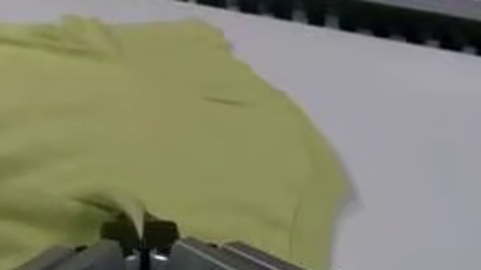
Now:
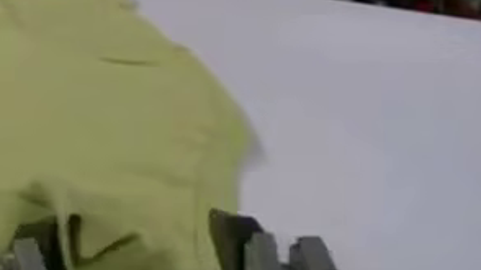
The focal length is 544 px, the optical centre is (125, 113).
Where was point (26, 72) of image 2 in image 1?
[132, 106]
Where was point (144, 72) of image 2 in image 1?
[241, 112]
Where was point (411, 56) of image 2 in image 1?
out of view
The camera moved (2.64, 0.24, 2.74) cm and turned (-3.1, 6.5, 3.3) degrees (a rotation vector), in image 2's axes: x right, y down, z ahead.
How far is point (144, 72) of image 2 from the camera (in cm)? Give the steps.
In image 1: (241, 112)
Lens distortion: small
With the camera's turn undone = (241, 112) rotated by (3.1, -6.5, -3.3) degrees = (177, 78)
Parallax in x = 177 − 144 = 33 px
Pixels from centre = 177 − 125 = 52 px
Depth = (focal length × move right − pixels from centre × move ahead) / parallax = (544 × 2.64 − 52 × 2.74) / 33 = (1436.16 − 142.48) / 33 = 1293.68 / 33 = 39.2 cm
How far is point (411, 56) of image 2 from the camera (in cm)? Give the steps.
In image 1: out of view, so can't triangulate
Depth ≈ 47.0 cm
